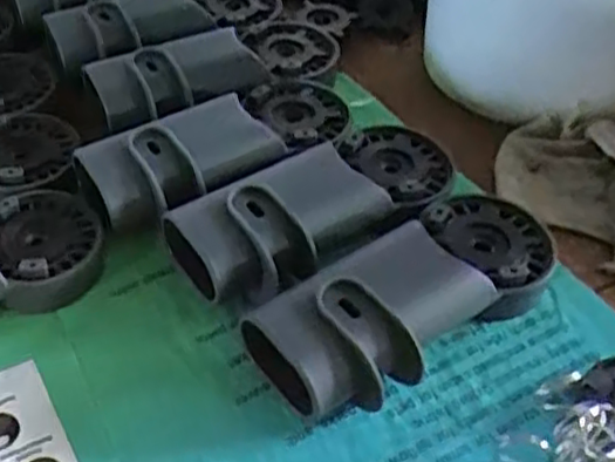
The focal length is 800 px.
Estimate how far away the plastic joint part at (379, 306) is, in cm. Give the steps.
Opposite edges: (274, 385), (542, 225)
Actual size ≈ 14.6 cm
Size in the image = √((542 − 274)² + (385 − 225)²) = 312 px
Distance = focal length × actual size ÷ size in the image = 800 × 14.6 ÷ 312 = 37.4 cm
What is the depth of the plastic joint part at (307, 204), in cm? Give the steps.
Opposite edges: (183, 271), (444, 154)
Actual size ≈ 14.8 cm
Size in the image = √((444 − 183)² + (271 − 154)²) = 286 px
Distance = focal length × actual size ÷ size in the image = 800 × 14.8 ÷ 286 = 41.4 cm
